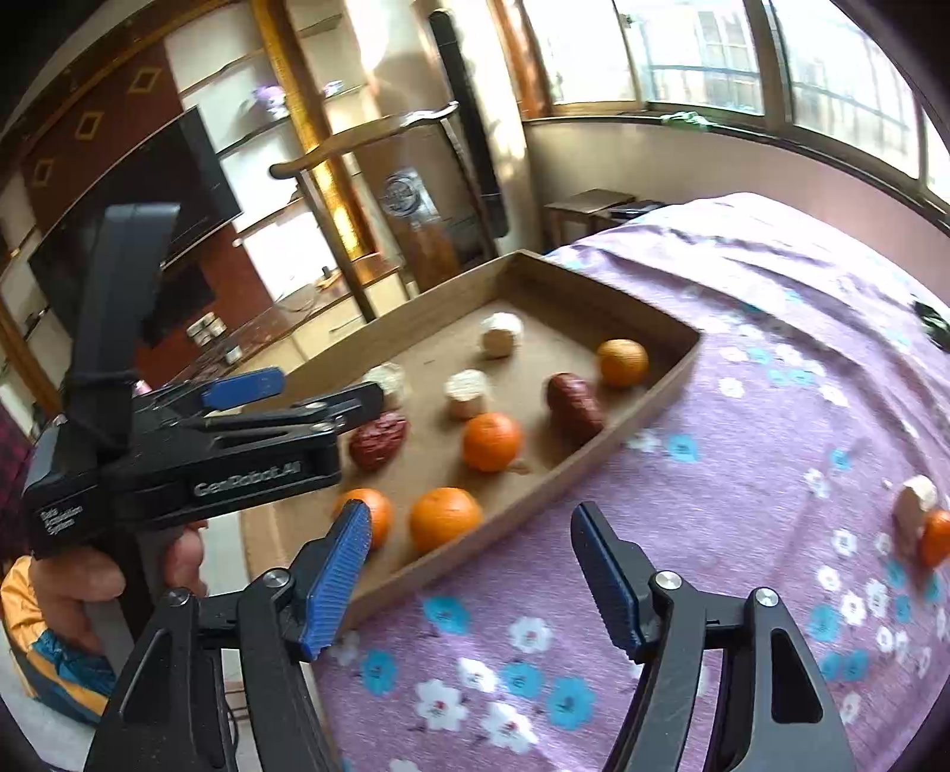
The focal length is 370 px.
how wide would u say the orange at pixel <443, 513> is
Close to 1.4 in.
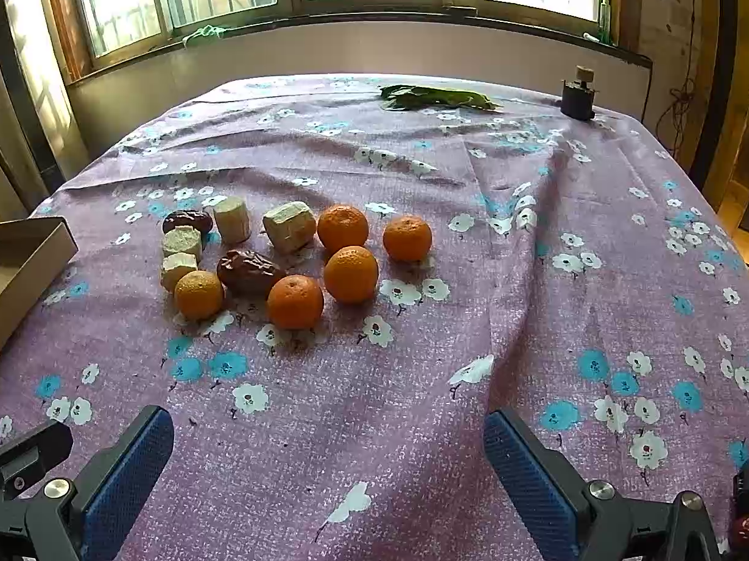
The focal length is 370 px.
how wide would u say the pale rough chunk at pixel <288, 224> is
Close to 1.4 in.
